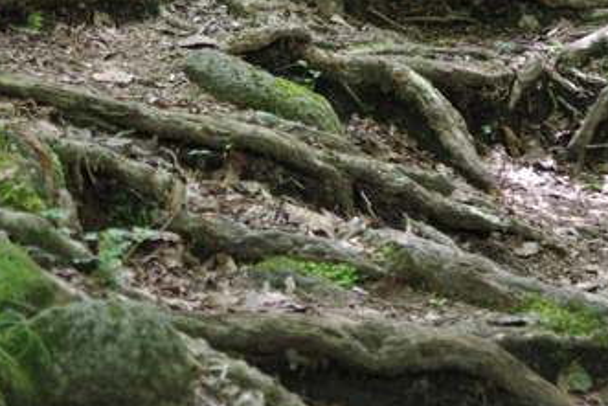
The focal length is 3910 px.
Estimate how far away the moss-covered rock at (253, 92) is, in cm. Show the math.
Endpoints: (183, 63), (341, 122)
Actual size ≈ 29.7 cm
Size in pixels = √((341 − 183)² + (122 − 63)²) = 169 px
Depth = focal length × actual size / size in pixels = 3910 × 29.7 / 169 = 687.1 cm
